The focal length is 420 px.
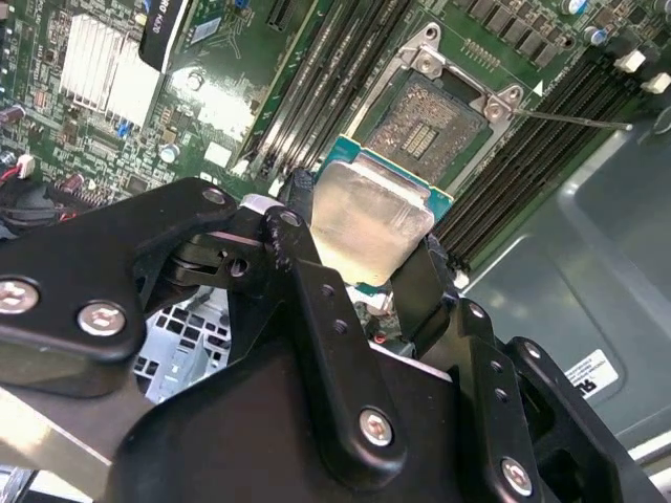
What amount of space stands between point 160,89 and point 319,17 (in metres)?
0.095

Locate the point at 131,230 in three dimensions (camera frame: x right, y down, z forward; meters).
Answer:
(-0.039, -0.004, 0.079)

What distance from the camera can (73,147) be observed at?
0.795 feet

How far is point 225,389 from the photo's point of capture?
0.064 metres

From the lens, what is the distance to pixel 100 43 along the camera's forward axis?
7.96 inches

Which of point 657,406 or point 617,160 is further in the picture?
point 617,160

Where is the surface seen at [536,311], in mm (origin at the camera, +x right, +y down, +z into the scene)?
(112, 34, 228)

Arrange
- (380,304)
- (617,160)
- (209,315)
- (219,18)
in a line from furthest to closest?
(209,315) > (380,304) > (617,160) > (219,18)

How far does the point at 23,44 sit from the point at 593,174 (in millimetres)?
316

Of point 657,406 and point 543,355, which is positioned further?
point 657,406

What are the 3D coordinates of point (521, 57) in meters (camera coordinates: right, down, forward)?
(0.095, -0.098, 0.209)

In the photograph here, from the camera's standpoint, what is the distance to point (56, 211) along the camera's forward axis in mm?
259

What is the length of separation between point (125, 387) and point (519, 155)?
0.236 meters

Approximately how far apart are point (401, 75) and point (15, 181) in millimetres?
238

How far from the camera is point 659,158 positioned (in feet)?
0.674

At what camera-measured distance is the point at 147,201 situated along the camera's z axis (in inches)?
3.51

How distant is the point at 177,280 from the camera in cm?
9.8

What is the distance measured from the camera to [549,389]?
9.9cm

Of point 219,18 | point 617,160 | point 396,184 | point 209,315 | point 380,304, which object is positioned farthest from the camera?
point 209,315

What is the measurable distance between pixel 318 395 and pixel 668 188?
21.2 centimetres

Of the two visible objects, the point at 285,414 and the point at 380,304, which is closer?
the point at 285,414

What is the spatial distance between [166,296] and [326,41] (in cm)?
16.3

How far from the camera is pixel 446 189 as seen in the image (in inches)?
9.90
